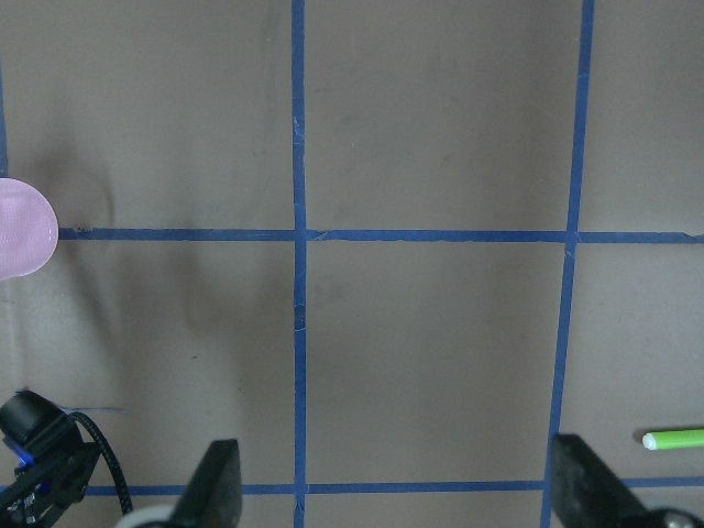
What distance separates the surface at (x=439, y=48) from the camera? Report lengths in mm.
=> It's about 420 mm away.
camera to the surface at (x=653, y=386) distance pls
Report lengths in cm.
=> The surface at (x=653, y=386) sits about 47.8 cm away.
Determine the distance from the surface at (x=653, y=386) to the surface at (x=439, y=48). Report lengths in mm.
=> Roughly 364 mm in a straight line.
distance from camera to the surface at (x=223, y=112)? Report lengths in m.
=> It's about 0.421 m away.
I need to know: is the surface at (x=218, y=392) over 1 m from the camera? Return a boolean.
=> false
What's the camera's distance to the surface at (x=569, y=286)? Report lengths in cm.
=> It's roughly 45.8 cm from the lens.
